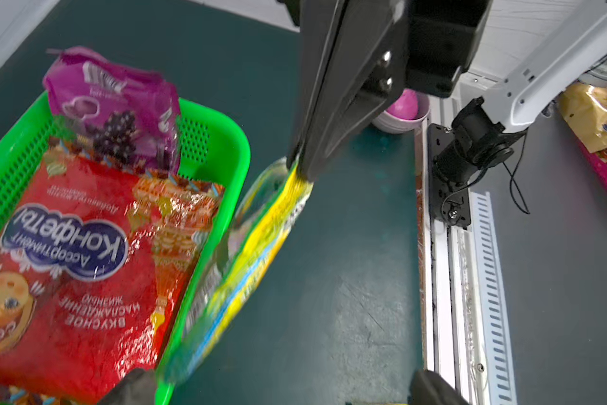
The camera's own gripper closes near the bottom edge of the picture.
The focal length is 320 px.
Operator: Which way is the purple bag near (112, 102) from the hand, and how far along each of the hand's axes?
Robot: Move 19.2 centimetres to the left, 2.3 centimetres up and 31.0 centimetres forward.
